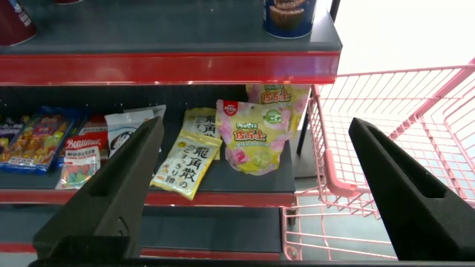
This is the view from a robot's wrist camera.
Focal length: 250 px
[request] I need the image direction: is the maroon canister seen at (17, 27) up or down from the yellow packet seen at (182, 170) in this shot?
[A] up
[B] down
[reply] [A]
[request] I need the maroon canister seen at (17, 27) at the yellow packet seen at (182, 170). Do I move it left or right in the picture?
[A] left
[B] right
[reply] [B]
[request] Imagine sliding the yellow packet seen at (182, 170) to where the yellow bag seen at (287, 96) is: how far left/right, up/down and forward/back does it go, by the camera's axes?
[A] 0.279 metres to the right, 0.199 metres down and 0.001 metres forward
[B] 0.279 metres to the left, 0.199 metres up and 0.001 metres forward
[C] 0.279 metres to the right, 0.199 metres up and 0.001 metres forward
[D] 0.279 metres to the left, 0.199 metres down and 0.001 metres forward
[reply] [C]
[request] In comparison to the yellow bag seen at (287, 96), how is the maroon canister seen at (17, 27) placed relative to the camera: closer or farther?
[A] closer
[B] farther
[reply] [A]
